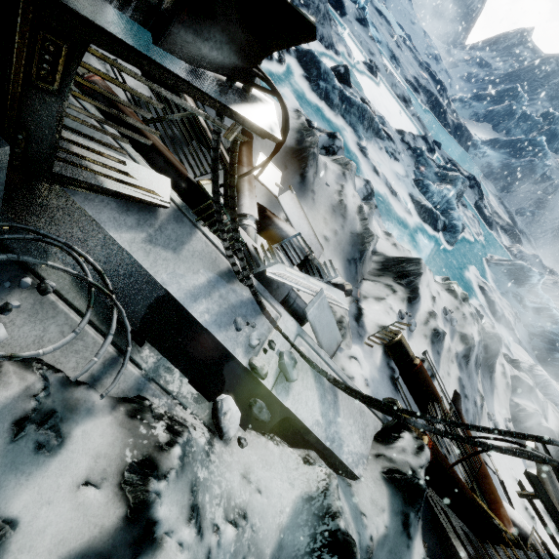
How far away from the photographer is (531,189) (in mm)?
36542

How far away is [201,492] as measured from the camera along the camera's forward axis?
130 centimetres

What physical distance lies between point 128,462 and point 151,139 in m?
1.94

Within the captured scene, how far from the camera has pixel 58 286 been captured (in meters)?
1.41

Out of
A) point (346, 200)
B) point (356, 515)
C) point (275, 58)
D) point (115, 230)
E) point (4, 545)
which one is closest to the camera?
point (4, 545)

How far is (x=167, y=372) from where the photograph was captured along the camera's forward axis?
1.59m

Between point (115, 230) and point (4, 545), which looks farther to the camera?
point (115, 230)

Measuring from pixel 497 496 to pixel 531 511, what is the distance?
6.10 ft

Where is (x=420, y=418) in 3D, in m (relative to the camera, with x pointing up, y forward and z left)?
(-0.95, 2.18, -0.97)

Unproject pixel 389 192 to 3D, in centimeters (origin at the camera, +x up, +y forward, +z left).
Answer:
(257, 928, -325)

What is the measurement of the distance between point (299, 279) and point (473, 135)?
42.4 metres

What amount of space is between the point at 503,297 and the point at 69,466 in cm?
1589

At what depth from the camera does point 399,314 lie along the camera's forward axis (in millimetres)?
4017

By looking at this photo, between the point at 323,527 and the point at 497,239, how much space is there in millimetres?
23455

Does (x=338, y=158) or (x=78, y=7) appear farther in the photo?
(x=338, y=158)

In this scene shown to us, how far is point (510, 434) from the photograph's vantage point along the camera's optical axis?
6.56 feet

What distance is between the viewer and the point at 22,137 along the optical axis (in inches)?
52.0

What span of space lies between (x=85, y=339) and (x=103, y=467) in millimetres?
542

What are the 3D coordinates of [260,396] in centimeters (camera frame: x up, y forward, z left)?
(-71, 190, 11)

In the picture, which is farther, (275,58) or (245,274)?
(275,58)

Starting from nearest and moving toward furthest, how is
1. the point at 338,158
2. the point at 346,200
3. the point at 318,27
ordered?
the point at 346,200
the point at 338,158
the point at 318,27

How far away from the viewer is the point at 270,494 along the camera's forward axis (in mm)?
1605

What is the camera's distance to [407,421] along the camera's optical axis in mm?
2192
